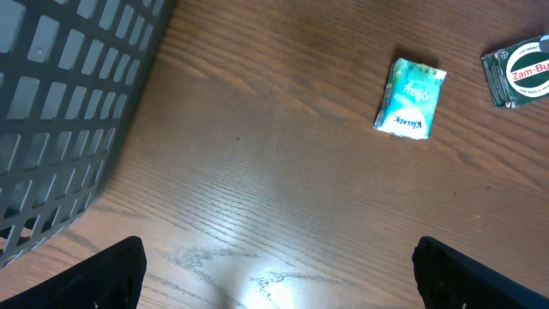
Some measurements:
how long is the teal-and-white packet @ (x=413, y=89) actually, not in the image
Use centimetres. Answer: 7.5
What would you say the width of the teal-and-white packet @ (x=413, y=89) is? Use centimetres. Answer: 5.2
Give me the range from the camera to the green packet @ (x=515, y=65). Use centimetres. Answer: 28.5
